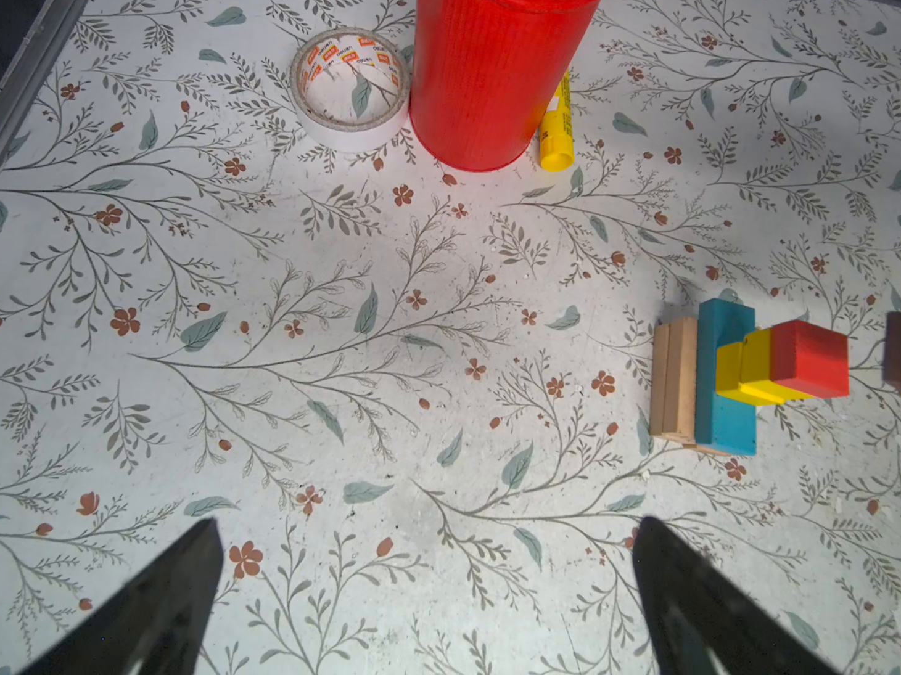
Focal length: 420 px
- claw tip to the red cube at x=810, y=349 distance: 0.232 m.
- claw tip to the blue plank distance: 0.243 m.
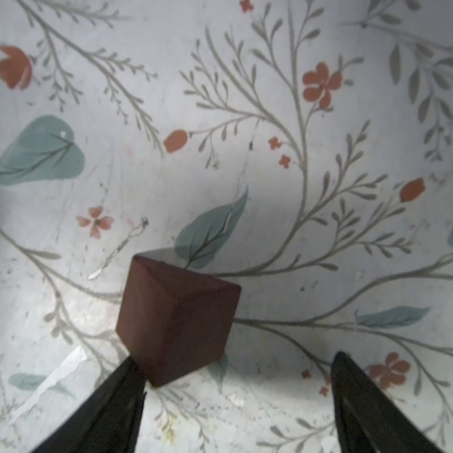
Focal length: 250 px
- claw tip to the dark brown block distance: 0.038 m.
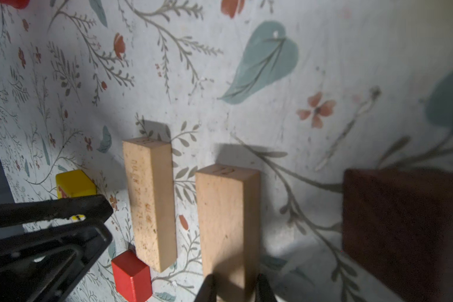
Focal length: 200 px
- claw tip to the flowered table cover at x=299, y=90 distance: 0.085 m.
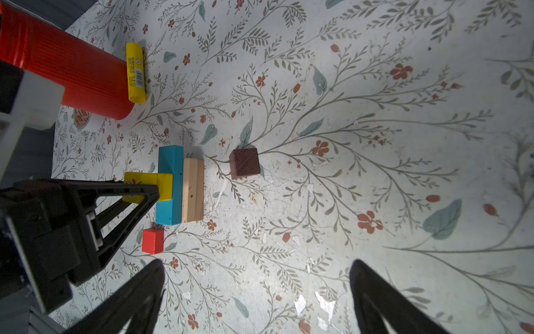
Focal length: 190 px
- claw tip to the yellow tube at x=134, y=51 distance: 0.392 m.
